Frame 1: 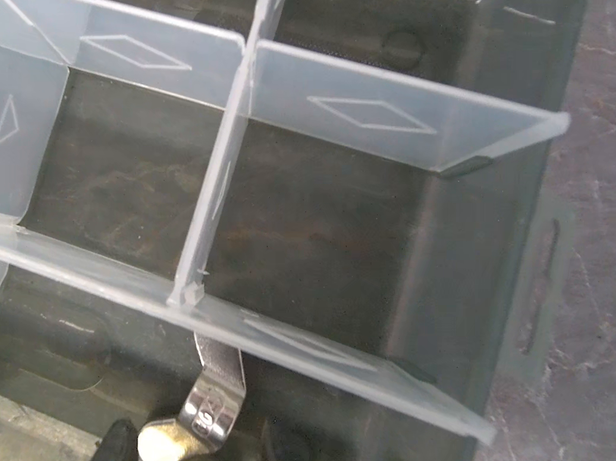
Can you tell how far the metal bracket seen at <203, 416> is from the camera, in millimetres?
Around 122 mm.
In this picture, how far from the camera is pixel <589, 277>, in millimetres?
Around 167 mm.
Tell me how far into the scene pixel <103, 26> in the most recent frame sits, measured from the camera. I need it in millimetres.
Around 98 mm.
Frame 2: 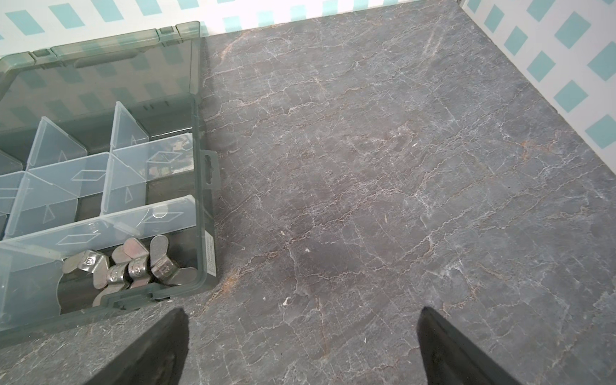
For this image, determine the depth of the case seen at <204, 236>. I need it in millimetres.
Around 195 mm.
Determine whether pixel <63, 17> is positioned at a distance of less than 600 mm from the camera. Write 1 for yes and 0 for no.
1
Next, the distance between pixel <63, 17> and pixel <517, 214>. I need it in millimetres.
Around 660 mm.
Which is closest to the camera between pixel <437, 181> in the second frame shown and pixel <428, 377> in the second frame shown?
Pixel <428, 377> in the second frame shown.
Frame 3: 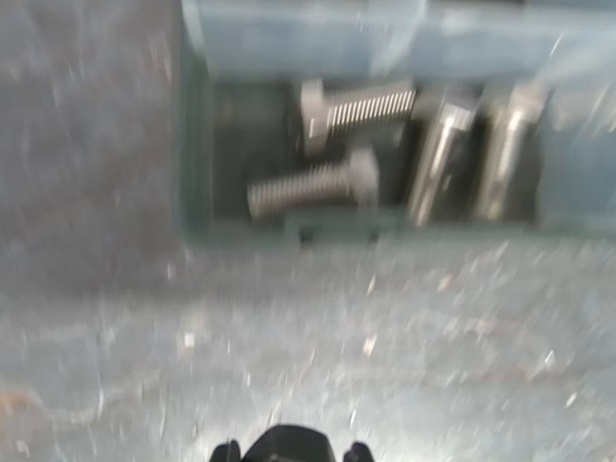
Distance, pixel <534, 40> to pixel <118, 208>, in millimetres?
Around 163 mm.
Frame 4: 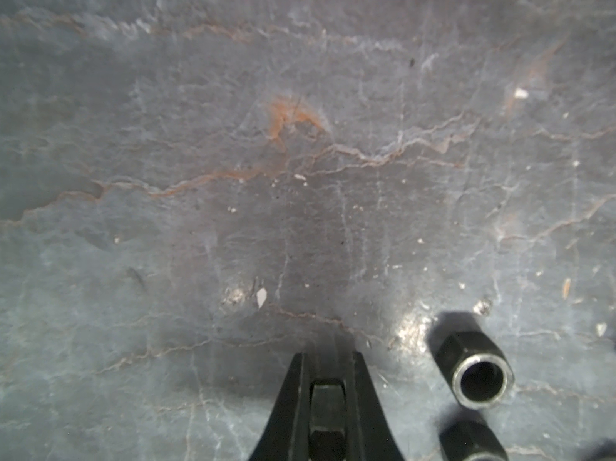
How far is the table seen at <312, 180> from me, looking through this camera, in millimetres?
Around 87 mm.
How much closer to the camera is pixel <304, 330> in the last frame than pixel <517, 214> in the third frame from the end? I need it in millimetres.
151 mm.
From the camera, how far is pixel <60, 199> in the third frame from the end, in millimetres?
Around 232 mm.
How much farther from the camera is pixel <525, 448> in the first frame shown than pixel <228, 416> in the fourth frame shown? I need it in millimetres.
53 mm.
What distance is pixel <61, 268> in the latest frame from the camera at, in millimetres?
Around 99 mm.
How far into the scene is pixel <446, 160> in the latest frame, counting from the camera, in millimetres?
Around 82 mm.
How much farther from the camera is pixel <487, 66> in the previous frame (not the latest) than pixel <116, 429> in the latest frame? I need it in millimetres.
50 mm.
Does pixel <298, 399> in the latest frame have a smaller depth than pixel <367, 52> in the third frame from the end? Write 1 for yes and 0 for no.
1
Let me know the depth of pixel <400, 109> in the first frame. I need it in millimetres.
Around 114 mm.
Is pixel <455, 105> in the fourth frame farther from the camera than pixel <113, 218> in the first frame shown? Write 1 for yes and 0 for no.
0
